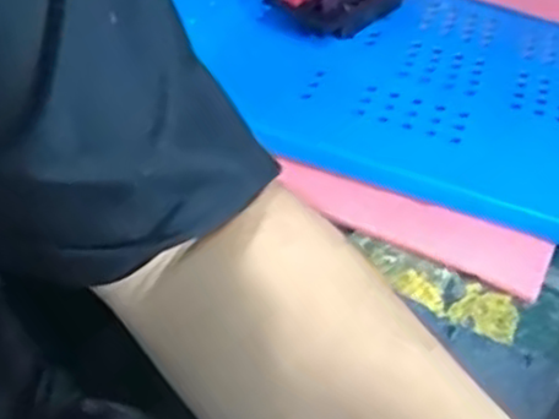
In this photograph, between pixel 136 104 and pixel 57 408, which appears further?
pixel 57 408

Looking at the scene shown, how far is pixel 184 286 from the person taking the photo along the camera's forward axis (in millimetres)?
312

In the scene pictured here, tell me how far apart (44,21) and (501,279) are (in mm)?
289

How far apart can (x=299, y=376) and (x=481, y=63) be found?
14.73 inches

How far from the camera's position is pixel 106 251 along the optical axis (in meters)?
0.306

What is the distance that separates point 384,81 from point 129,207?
292 mm

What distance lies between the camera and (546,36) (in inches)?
25.39

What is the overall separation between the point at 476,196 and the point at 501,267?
0.043m

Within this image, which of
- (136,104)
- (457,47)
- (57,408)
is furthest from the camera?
(457,47)

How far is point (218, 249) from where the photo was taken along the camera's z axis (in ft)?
1.011

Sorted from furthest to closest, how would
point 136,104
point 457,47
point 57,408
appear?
1. point 457,47
2. point 57,408
3. point 136,104

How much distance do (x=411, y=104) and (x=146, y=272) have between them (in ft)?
0.874

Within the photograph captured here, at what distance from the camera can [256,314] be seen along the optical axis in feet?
0.945

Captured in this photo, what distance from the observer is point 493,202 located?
1.552 feet

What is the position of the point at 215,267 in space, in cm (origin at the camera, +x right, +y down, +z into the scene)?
(-2.3, 2.1, 30.6)

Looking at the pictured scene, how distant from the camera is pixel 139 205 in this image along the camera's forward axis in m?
0.291

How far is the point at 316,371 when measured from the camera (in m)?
0.267

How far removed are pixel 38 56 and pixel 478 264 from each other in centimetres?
28.2

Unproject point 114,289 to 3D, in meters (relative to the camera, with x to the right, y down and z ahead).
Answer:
(-0.063, 0.031, 0.327)

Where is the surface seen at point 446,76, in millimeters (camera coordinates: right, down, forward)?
(111, -88, 569)

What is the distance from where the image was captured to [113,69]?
10.67 inches

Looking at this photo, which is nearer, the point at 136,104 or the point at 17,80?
the point at 17,80
